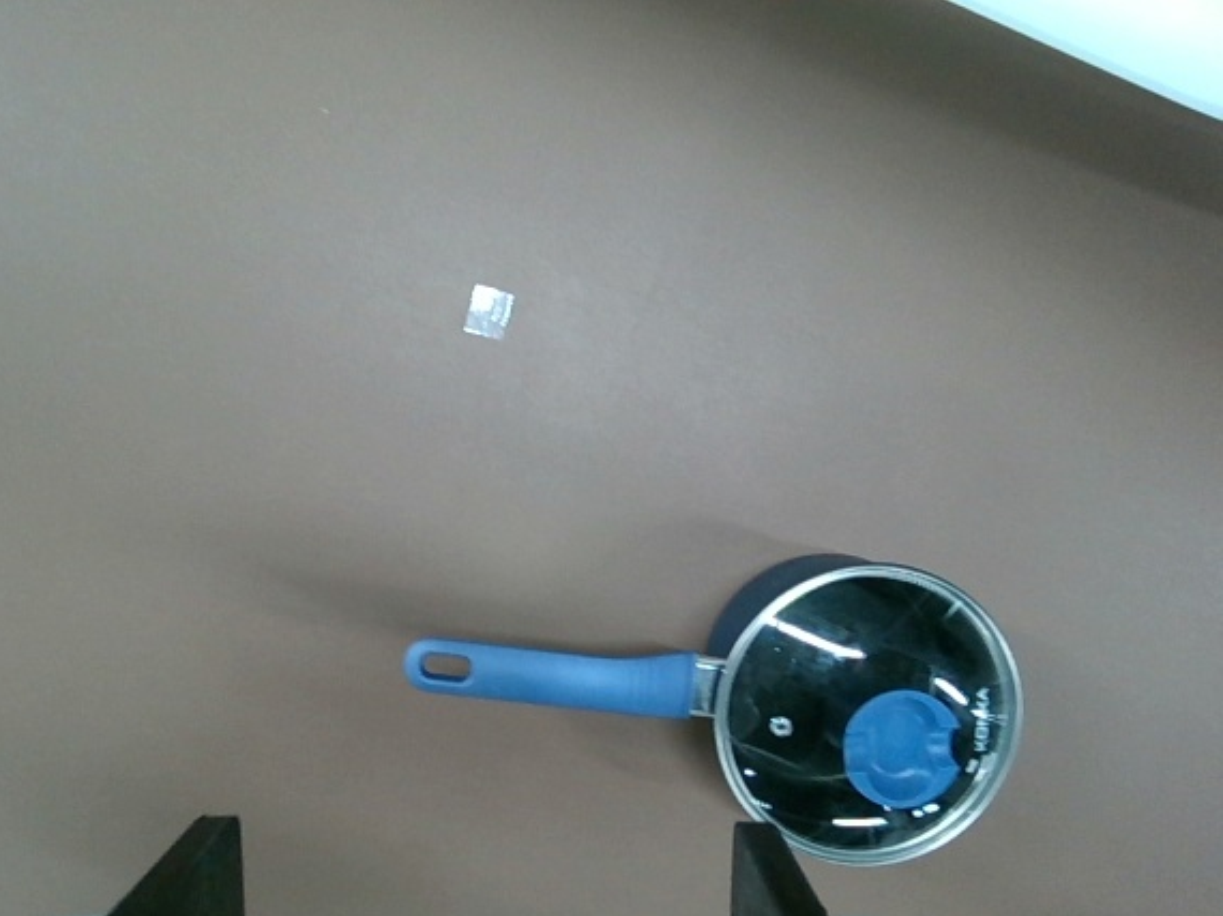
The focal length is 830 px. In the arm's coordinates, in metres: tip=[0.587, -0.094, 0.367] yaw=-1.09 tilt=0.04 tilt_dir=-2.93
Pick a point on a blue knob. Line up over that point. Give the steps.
Blue knob: at (895, 747)
Where the gripper would land: (533, 545)
Offset right in the image ≈ 0.185 m
Offset up in the image ≈ -0.086 m
Image right, in the arm's axes = (cos(yaw), sin(yaw)) = (cos(-1.09), sin(-1.09)) = (0.462, -0.887)
Image up, in the arm's axes = (-sin(yaw), cos(yaw)) = (0.887, 0.462)
Move = offset right · image right + offset up · image up = 0.185 · (0.462, -0.887) + (-0.086) · (0.887, 0.462) = (0.009, -0.204) m
Goal = tip + move = (0.587, -0.094) + (0.009, -0.204) = (0.596, -0.298) m
Distance to move = √(0.009² + (-0.204)²) = 0.204 m
Already lined up (within 0.02 m)? 0.204 ≥ 0.02, so no
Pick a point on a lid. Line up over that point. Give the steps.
Lid: at (867, 715)
Where the gripper would land: (533, 545)
Offset right in the image ≈ 0.169 m
Offset up in the image ≈ -0.068 m
Image right, in the arm's axes = (cos(yaw), sin(yaw)) = (cos(-1.09), sin(-1.09)) = (0.462, -0.887)
Image up, in the arm's axes = (-sin(yaw), cos(yaw)) = (0.887, 0.462)
Move = offset right · image right + offset up · image up = 0.169 · (0.462, -0.887) + (-0.068) · (0.887, 0.462) = (0.018, -0.181) m
Goal = tip + move = (0.587, -0.094) + (0.018, -0.181) = (0.605, -0.275) m
Distance to move = √(0.018² + (-0.181)²) = 0.182 m
Already lined up (within 0.02 m)? 0.182 ≥ 0.02, so no
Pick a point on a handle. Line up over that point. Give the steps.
Handle: at (644, 685)
Where the gripper would land: (533, 545)
Offset right in the image ≈ 0.062 m
Offset up in the image ≈ -0.064 m
Image right, in the arm's axes = (cos(yaw), sin(yaw)) = (cos(-1.09), sin(-1.09)) = (0.462, -0.887)
Image up, in the arm's axes = (-sin(yaw), cos(yaw)) = (0.887, 0.462)
Move = offset right · image right + offset up · image up = 0.062 · (0.462, -0.887) + (-0.064) · (0.887, 0.462) = (-0.028, -0.085) m
Goal = tip + move = (0.587, -0.094) + (-0.028, -0.085) = (0.559, -0.179) m
Distance to move = √((-0.028)² + (-0.085)²) = 0.089 m
Already lined up (within 0.02 m)? 0.089 ≥ 0.02, so no
